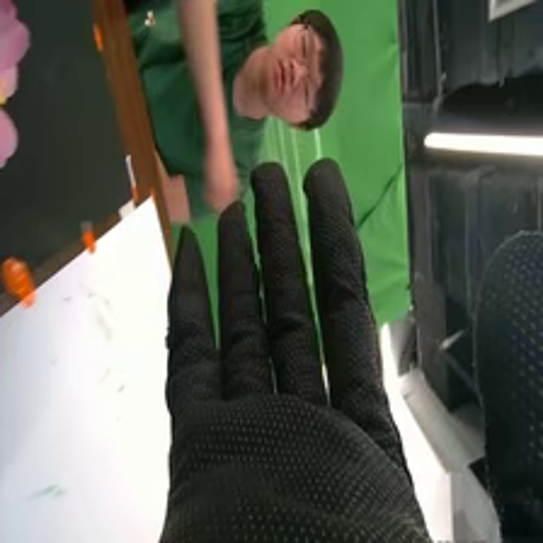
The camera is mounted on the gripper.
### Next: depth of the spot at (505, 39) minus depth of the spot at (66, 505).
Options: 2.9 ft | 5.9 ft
5.9 ft

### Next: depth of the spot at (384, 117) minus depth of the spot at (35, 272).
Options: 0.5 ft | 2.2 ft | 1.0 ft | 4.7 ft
4.7 ft

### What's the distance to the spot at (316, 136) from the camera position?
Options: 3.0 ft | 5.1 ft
5.1 ft

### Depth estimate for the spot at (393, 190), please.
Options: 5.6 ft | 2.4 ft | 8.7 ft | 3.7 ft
5.6 ft

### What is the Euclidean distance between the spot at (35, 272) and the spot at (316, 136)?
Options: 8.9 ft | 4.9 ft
4.9 ft

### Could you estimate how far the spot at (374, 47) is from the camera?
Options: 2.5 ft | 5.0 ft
5.0 ft

